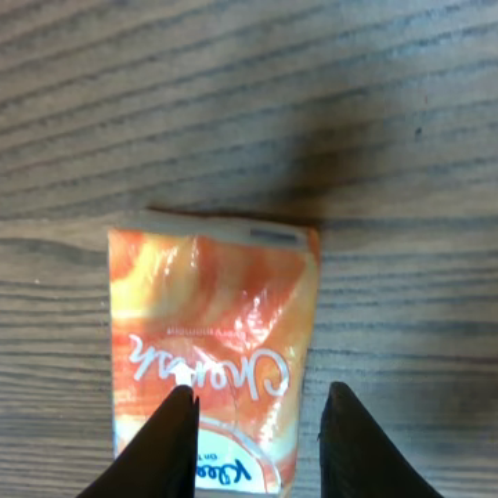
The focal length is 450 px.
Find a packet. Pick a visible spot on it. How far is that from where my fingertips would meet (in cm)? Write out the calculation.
Where the fingertips would meet: pixel (247, 409), depth ≈ 9.5 cm
Packet: pixel (212, 275), depth ≈ 10.8 cm
Forward = object depth − fingertip depth = 10.8 − 9.5 = 1.3 cm
Right of the fingertips ≈ -0.9 cm
Down from the fingertips ≈ -2.8 cm
Distance = √(forward² + right² + down²) = √(1.3² + (-0.9)² + (-2.8)²) = 3.2 cm
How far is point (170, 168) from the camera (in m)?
0.128
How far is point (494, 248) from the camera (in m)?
0.119
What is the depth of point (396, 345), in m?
0.132
